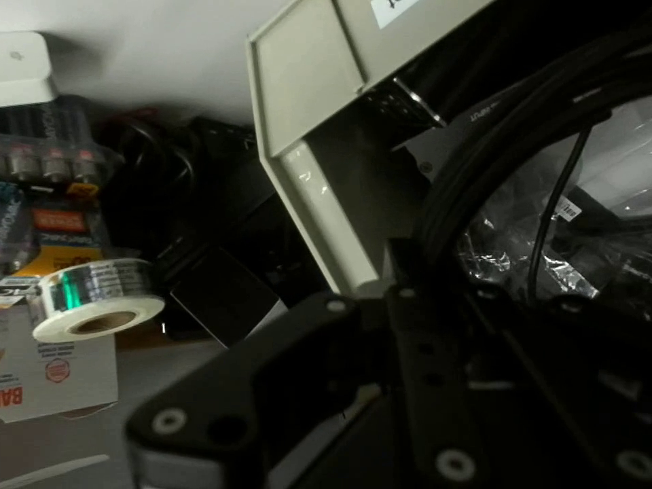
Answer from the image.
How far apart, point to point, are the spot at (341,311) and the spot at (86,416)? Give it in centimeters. 29.2 cm
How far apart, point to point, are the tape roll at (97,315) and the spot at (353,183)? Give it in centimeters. 15.2 cm
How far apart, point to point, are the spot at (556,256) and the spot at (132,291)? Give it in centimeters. 24.7 cm
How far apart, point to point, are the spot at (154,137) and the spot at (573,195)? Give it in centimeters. 25.1 cm
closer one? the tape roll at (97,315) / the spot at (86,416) The tape roll at (97,315)
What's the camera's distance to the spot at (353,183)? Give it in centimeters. 22.8 cm
